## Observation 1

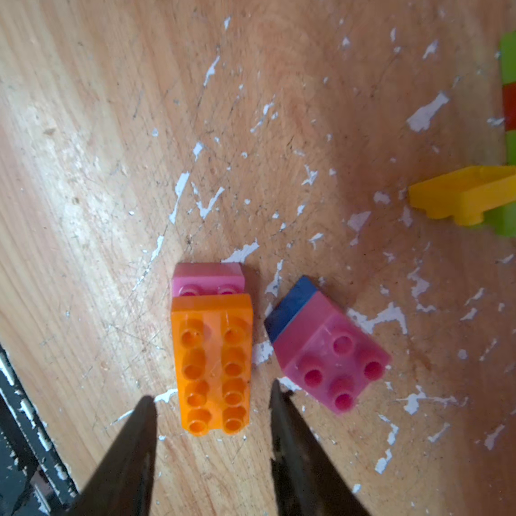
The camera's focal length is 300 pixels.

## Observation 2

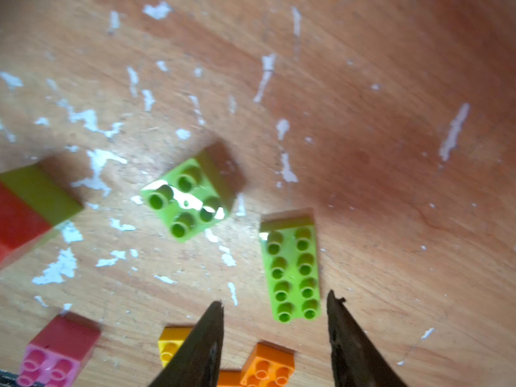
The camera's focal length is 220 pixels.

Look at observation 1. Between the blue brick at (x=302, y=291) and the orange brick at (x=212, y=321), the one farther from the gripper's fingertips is the blue brick.
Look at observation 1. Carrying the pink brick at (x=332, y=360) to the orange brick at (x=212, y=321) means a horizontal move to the left in the frame.
